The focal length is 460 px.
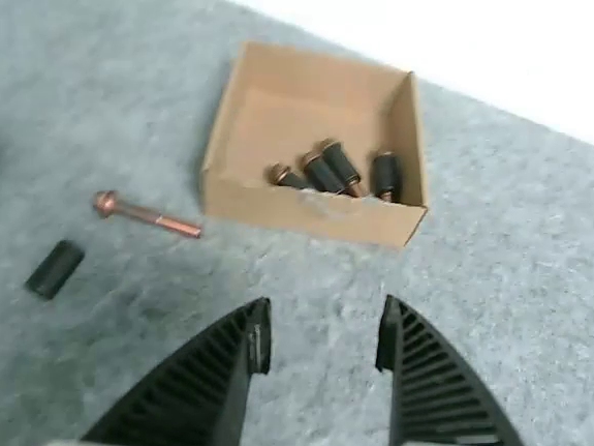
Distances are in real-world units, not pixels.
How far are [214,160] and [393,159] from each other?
0.140 meters

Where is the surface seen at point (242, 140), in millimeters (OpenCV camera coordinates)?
(-44, -66, 375)

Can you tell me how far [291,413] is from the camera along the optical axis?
10.15 inches

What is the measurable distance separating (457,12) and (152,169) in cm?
30.7

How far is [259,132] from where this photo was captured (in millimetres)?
383

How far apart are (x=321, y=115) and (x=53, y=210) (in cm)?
22.3

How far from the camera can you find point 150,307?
28.3cm

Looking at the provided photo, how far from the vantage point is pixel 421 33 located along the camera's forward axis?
0.454 meters

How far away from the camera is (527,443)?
265 mm

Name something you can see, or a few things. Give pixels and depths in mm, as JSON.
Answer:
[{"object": "box wall", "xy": [312, 212], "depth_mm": 316}, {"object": "bolt", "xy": [141, 214], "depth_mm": 316}]

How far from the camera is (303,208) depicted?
313 mm

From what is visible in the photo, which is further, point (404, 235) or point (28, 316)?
point (404, 235)

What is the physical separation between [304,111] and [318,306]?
186 mm

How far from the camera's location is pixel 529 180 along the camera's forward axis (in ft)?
1.306

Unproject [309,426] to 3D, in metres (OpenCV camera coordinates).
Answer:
(0.007, 0.111, 0.255)

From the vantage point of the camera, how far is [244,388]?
10.8 centimetres

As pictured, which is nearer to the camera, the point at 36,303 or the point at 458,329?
the point at 36,303

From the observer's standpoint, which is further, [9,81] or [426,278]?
[9,81]
